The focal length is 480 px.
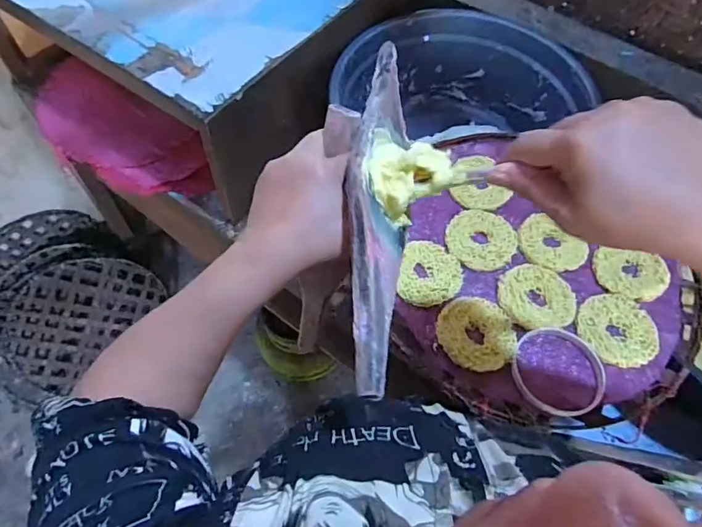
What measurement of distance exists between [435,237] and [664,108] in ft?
1.094

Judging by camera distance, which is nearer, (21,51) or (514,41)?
(514,41)

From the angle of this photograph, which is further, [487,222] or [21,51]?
[21,51]

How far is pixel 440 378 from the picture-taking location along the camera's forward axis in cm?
47.5

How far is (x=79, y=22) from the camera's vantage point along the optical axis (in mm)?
690

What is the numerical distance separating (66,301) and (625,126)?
144.7 cm

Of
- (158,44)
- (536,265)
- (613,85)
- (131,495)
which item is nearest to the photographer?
(131,495)

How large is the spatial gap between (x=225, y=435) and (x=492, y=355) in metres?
1.078

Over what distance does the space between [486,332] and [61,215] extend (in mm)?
1270

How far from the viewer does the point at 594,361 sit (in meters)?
0.485

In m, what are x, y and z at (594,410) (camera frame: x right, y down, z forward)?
(0.234, 0.141, 0.463)

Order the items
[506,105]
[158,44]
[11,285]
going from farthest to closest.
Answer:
[11,285]
[506,105]
[158,44]

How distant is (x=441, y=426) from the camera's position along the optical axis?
0.364 m

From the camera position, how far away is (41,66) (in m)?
0.971

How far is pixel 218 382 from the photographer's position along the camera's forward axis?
4.574ft

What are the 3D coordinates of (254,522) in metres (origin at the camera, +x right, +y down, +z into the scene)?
(-0.048, 0.129, 0.240)

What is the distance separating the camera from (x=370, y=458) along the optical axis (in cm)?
31.1

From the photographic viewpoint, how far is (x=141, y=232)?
57.66 inches

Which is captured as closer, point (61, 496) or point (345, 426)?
point (61, 496)

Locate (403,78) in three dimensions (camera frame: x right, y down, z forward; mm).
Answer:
(102, -358, 930)

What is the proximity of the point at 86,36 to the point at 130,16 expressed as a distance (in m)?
0.075

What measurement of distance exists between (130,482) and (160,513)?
35mm

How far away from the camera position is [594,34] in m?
0.952
